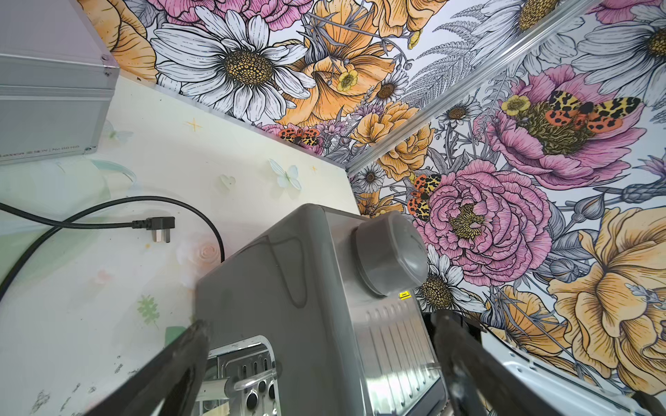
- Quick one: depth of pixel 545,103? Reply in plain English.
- Roughly 25.1 in.
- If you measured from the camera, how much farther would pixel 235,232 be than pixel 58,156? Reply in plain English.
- Pixel 235,232 is farther by 5.9 in.
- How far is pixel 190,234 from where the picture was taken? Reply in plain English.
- 15.8 in or so.
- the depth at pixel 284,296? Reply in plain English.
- I'd estimate 8.9 in.
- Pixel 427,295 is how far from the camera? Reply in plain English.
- Looks like 30.2 in.
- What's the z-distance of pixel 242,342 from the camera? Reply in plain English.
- Close to 10.0 in.
